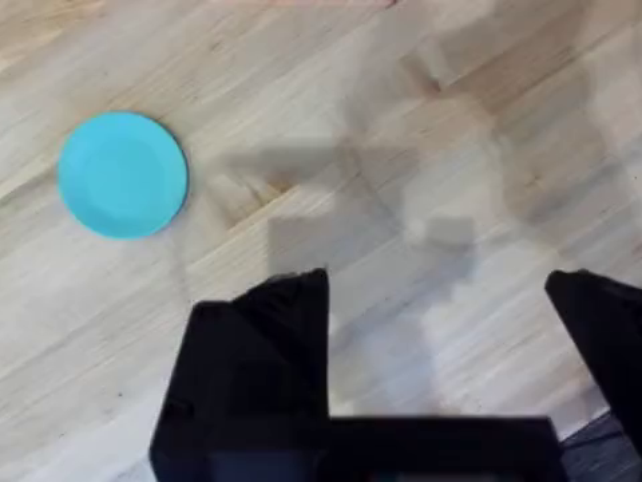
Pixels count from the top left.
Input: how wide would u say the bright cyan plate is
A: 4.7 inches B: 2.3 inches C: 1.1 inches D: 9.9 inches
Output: A
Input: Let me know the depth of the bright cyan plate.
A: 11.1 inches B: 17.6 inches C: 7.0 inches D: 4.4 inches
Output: B
